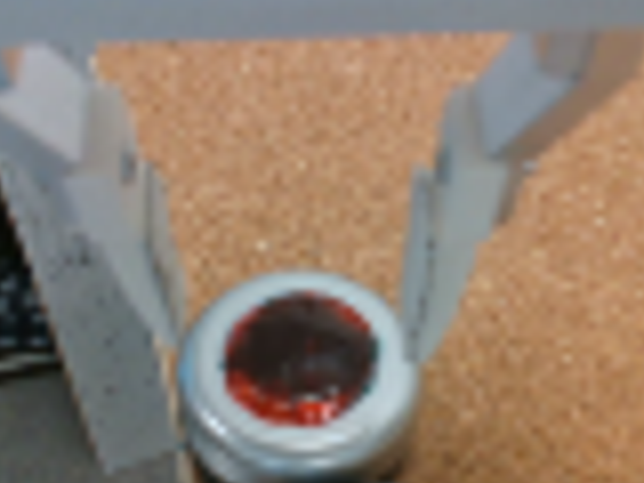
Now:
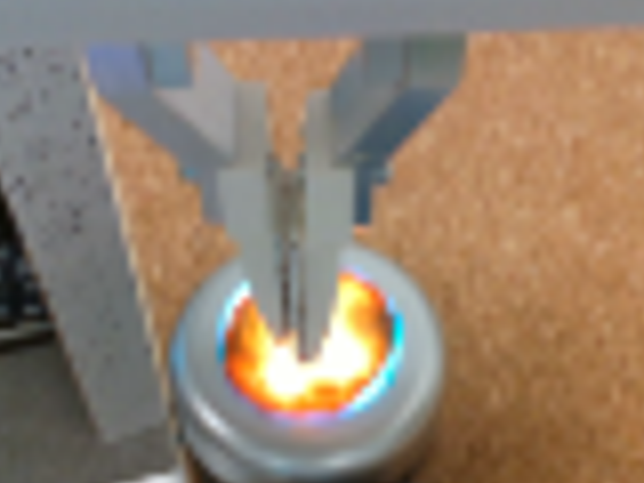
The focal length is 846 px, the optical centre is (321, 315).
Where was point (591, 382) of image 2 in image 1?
[553, 402]
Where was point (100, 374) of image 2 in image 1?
[103, 404]
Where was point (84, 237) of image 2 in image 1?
[92, 269]
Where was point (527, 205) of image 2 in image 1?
[501, 244]
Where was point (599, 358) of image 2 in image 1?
[561, 381]
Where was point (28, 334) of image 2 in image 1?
[34, 365]
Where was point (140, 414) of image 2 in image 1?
[141, 445]
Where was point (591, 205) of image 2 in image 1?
[559, 245]
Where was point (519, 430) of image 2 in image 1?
[487, 443]
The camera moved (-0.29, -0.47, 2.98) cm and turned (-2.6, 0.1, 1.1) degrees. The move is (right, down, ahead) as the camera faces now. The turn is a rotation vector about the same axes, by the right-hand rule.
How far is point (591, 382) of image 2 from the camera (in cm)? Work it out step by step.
Match in image 1: (553, 402)
Lens distortion: small
With the camera's turn undone = (553, 402) rotated by (2.6, -0.1, -1.1) degrees = (552, 359)
Shift in x = 552 - 591 = -39 px
Pixels from centre = 552 - 321 = 231 px
Depth = (focal length * move right - pixels from centre * move ahead) / shift = (846 * (-0.29) - 231 * 2.98) / (-39) = (-245.34 - 688.38) / (-39) = -933.72 / (-39) = 23.9 cm
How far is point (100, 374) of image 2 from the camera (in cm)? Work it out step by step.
Match in image 1: (103, 404)
Lens distortion: small
With the camera's turn undone = (103, 404) rotated by (2.6, -0.1, -1.1) degrees = (104, 370)
Shift in x = 104 - 100 = 4 px, too small to triangulate
Depth ~ 138.5 cm
